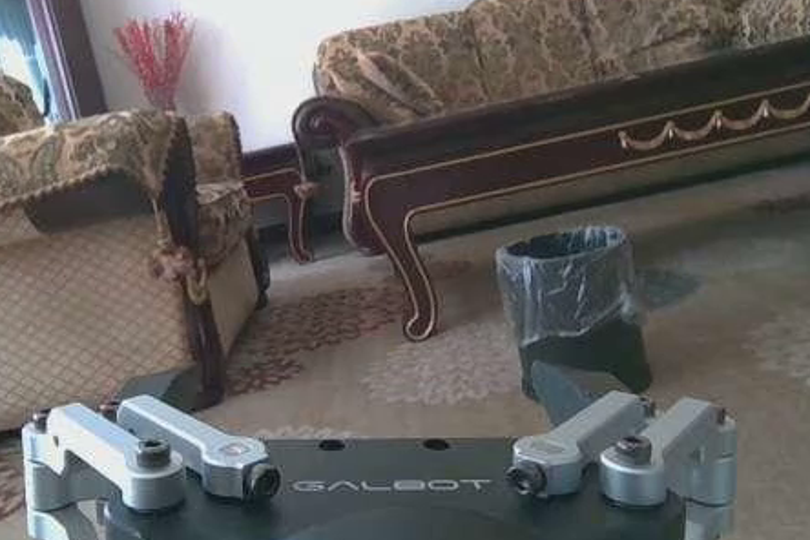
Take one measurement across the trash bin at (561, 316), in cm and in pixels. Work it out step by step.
Physical size ≈ 20.3 cm
Opposite edges: (510, 325), (637, 305)
Size in pixels = sqrt((637 - 510)^2 + (325 - 305)^2) = 129 px
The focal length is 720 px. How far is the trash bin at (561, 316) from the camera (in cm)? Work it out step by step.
Distance = focal length * physical size / size in pixels = 720 * 20.3 / 129 = 113.3 cm
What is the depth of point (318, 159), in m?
3.172
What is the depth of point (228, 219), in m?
1.851
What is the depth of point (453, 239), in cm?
282.2
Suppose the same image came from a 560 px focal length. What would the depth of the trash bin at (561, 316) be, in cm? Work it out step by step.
Distance = focal length * physical size / size in pixels = 560 * 20.3 / 129 = 88.1 cm
